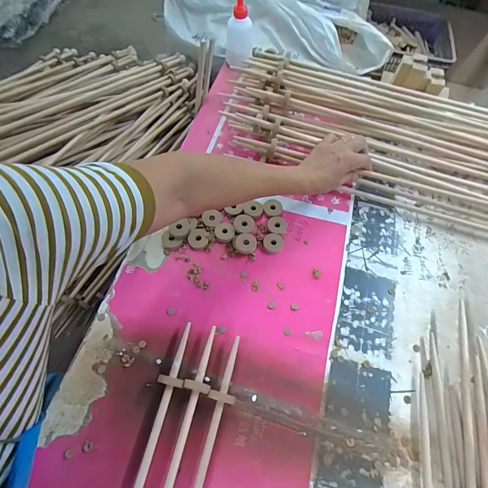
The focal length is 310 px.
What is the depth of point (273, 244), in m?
0.526
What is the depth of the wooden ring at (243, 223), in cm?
53.3
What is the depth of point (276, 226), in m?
0.542
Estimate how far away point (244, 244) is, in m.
0.512
